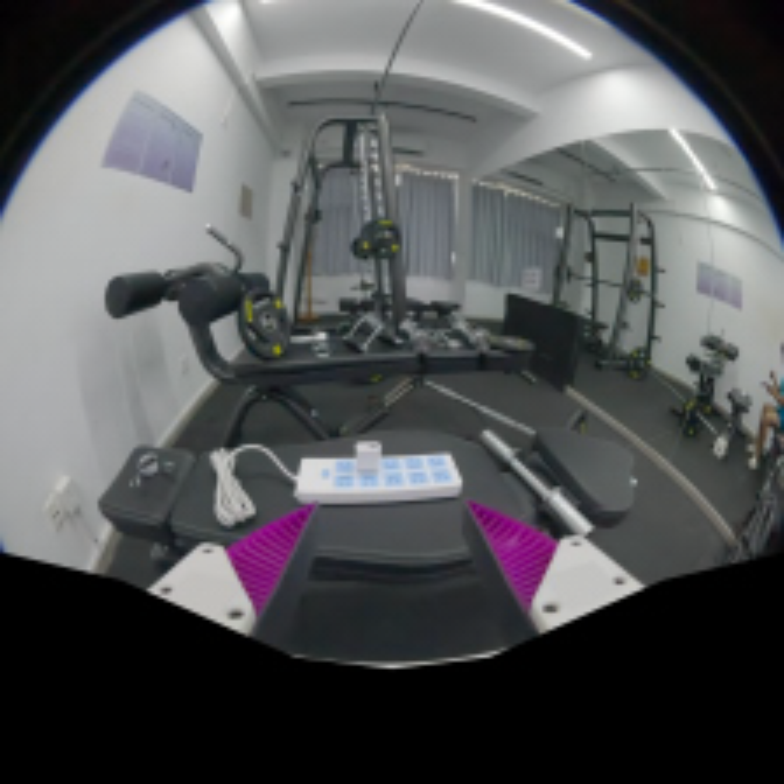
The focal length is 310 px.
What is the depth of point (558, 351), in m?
2.444
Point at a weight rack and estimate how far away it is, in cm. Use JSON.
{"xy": [397, 274], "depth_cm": 227.5}
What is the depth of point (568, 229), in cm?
363.9
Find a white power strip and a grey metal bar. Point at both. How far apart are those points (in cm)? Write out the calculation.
White power strip: at (379, 477), depth ≈ 53.7 cm
Grey metal bar: at (533, 481), depth ≈ 62.7 cm
Difference across the image ≈ 34.9 cm
Depth difference = 62.7 - 53.7 = 9.0 cm
Total distance = √(difference across the image² + depth difference²) = √(34.9² + 9.0²) = 36.0 cm
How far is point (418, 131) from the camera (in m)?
3.237
